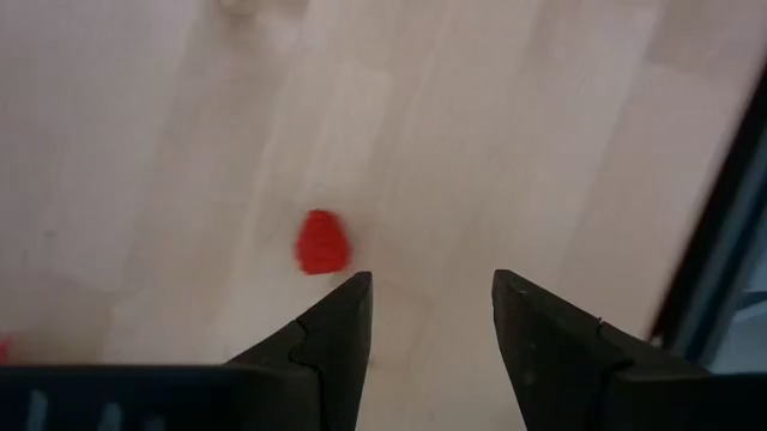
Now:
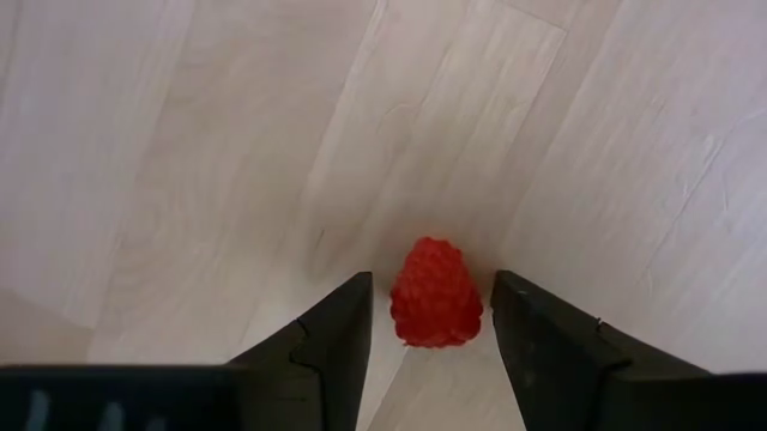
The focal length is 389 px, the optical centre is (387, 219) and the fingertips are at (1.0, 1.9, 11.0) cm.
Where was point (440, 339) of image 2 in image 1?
[325, 269]
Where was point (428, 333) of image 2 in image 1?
[318, 266]
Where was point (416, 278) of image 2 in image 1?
[310, 234]
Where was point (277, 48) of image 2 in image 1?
[228, 97]
